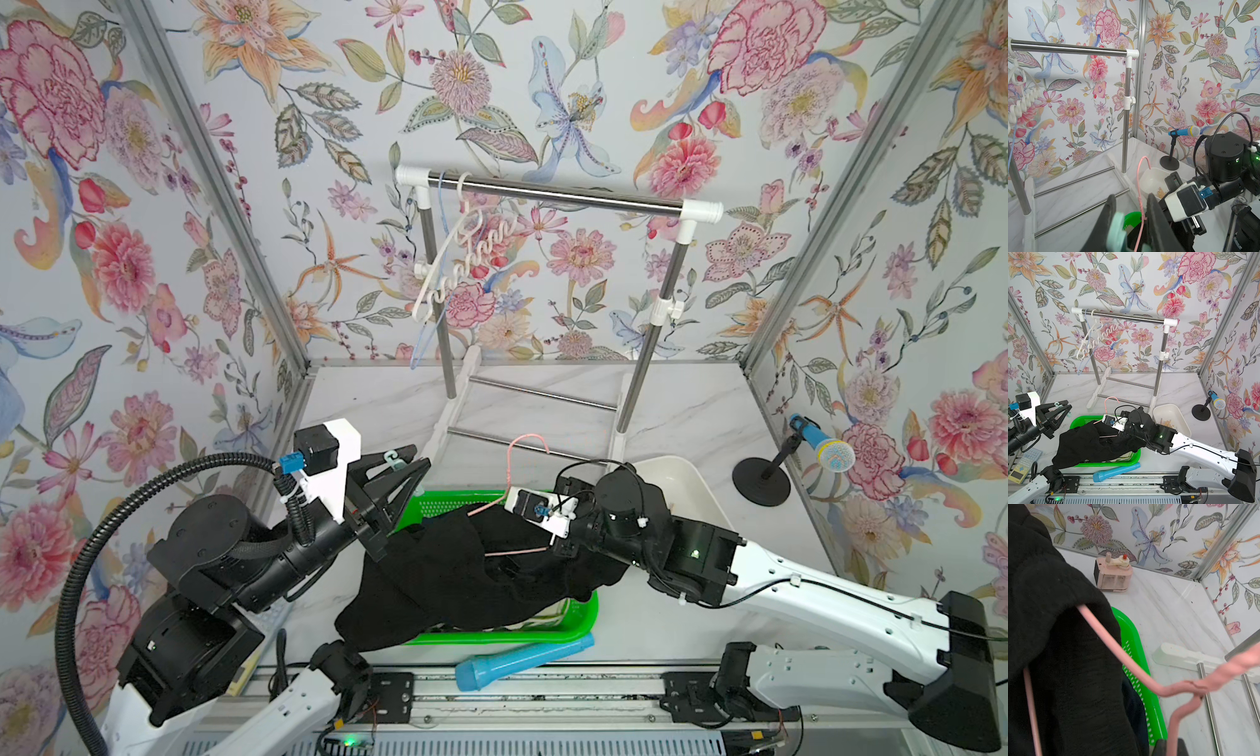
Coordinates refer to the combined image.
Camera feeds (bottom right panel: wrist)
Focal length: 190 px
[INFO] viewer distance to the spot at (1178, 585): 68.9 cm
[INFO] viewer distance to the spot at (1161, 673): 44.2 cm
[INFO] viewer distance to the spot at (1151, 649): 47.3 cm
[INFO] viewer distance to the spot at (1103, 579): 49.5 cm
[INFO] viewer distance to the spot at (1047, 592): 10.1 cm
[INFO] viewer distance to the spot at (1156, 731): 26.8 cm
